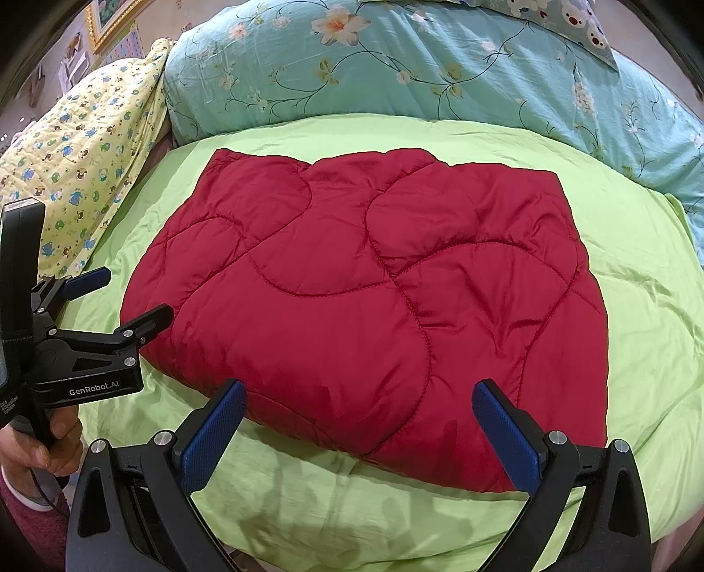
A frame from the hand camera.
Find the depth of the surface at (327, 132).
48.1 centimetres
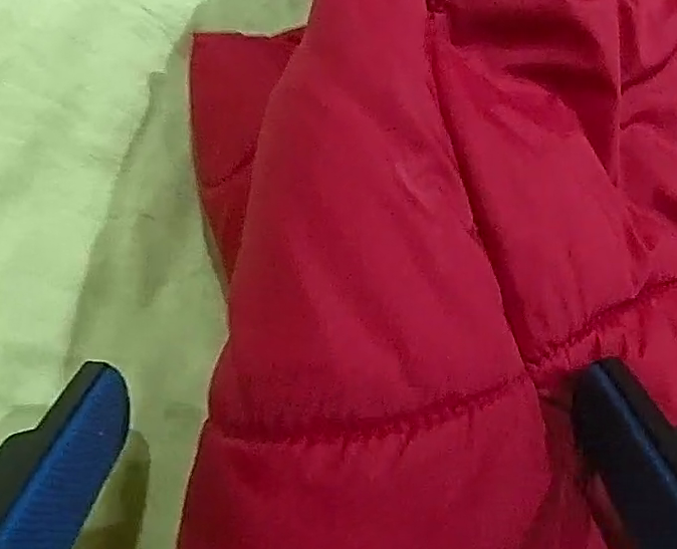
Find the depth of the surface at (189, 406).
15.3 centimetres
